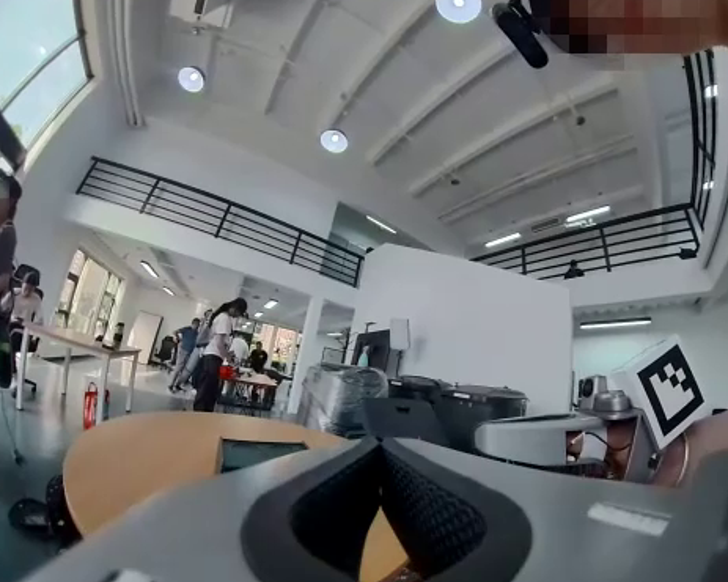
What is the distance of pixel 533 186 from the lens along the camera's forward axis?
5.202 metres

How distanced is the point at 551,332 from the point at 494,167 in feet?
17.082

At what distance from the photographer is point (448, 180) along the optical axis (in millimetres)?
6030

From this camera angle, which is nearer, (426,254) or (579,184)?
(426,254)

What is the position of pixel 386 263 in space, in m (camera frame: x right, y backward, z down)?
(0.414, -4.514, -0.529)

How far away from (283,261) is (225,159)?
2.490 meters

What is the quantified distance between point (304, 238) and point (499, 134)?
4.803 m

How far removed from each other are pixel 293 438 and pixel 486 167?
674.5cm

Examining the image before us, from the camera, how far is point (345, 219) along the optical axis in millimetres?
6661

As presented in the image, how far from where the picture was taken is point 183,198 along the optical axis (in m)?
3.762

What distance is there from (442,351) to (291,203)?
4.280 m

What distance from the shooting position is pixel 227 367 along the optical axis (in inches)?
90.98

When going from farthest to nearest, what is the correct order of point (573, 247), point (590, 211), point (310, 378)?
1. point (590, 211)
2. point (573, 247)
3. point (310, 378)

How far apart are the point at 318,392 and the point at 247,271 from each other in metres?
3.314

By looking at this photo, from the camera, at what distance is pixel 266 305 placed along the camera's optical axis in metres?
6.290

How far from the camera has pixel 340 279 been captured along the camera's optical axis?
5395 mm

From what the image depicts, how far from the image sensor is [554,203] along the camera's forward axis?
5391mm

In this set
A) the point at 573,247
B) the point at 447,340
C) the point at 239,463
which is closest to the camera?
the point at 239,463

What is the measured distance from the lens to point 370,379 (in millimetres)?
1599

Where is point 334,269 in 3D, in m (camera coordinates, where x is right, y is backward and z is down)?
(-0.654, -5.222, -0.471)

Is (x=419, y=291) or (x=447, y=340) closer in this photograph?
(x=447, y=340)

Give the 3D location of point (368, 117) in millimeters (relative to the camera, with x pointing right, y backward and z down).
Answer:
(58, -4906, -3970)
